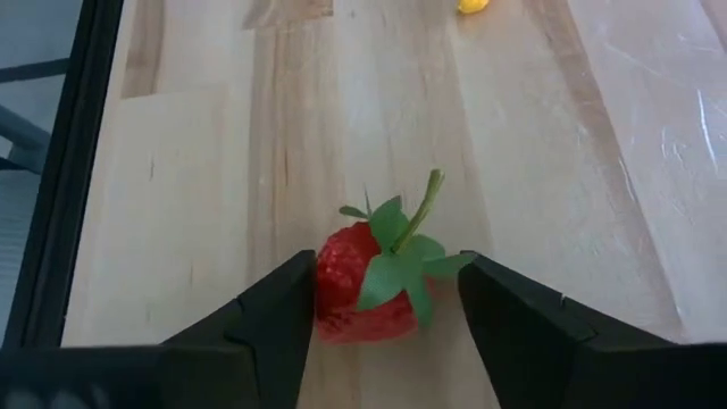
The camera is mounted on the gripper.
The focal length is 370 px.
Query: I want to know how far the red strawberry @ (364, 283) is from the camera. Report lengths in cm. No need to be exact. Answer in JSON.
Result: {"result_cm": 9}
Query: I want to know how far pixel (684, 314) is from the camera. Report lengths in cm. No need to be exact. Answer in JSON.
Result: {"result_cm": 10}
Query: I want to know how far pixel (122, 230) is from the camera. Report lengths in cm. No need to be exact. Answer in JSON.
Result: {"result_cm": 14}
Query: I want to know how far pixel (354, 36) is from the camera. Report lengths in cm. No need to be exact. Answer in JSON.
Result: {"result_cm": 15}
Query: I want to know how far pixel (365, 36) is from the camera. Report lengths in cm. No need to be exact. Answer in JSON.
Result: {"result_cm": 15}
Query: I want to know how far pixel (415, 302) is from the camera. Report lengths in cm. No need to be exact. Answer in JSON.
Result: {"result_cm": 10}
